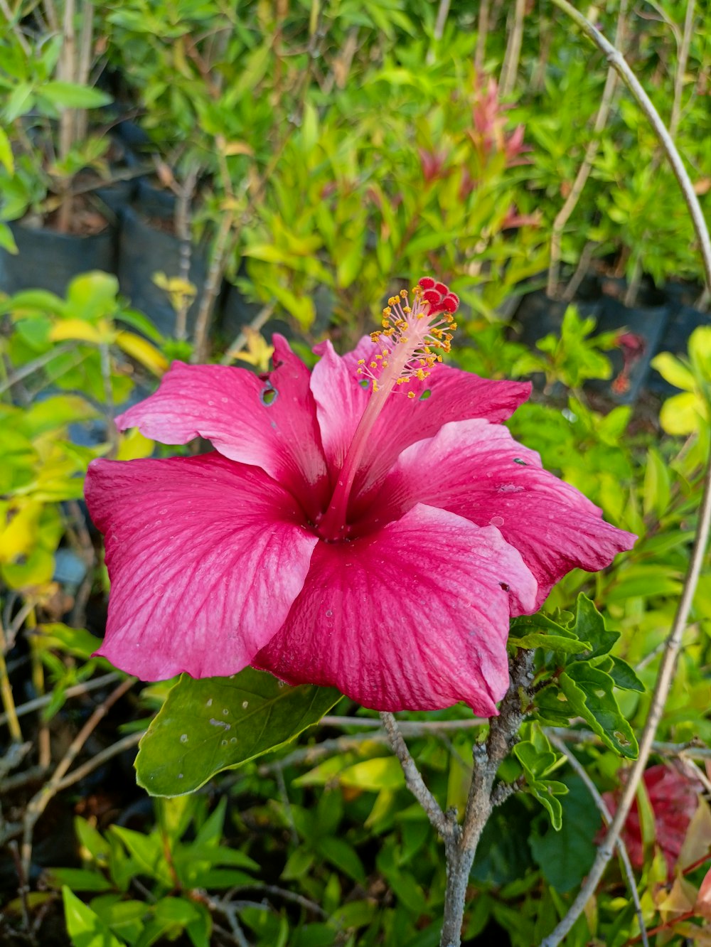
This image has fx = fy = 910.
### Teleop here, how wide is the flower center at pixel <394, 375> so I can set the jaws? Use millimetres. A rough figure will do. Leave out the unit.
18

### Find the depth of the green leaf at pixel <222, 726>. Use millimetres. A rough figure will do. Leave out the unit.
212

